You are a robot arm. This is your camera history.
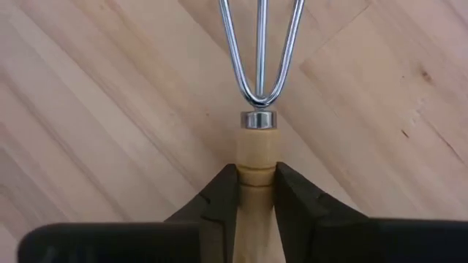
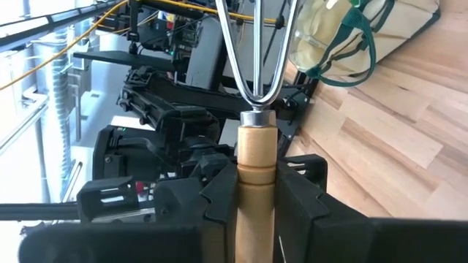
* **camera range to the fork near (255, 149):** 9.3 cm
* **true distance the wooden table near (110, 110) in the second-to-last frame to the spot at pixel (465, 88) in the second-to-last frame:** 17.5 cm
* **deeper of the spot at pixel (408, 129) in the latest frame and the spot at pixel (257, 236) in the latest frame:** the spot at pixel (408, 129) in the latest frame
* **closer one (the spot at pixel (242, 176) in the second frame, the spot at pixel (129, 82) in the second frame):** the spot at pixel (242, 176) in the second frame
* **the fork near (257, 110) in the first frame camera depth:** 10.2 cm
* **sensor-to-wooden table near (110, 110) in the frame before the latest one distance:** 11.6 cm
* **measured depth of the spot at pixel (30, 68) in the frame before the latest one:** 11.5 cm
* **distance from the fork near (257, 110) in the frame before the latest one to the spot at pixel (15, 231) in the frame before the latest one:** 13.7 cm
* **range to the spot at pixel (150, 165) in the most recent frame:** 24.0 cm
